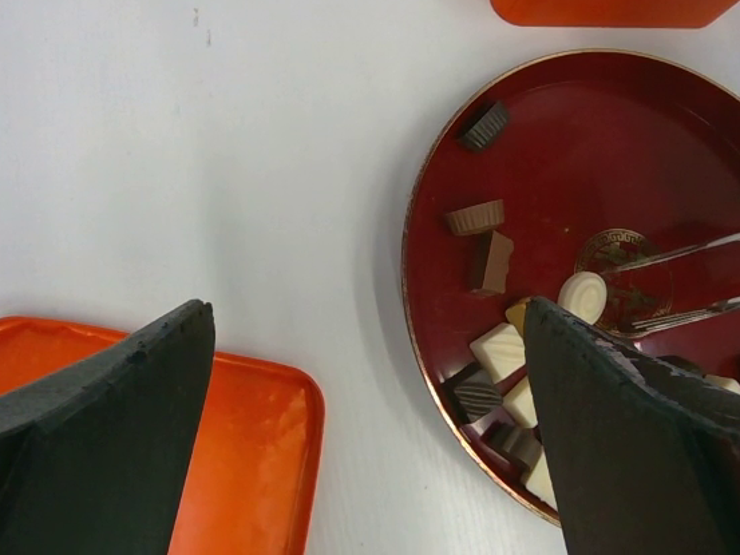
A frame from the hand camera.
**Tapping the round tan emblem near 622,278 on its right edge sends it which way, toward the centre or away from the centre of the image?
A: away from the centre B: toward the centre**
B

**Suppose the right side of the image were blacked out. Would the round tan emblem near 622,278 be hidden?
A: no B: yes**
B

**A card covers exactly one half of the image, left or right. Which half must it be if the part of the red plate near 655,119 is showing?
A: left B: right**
A

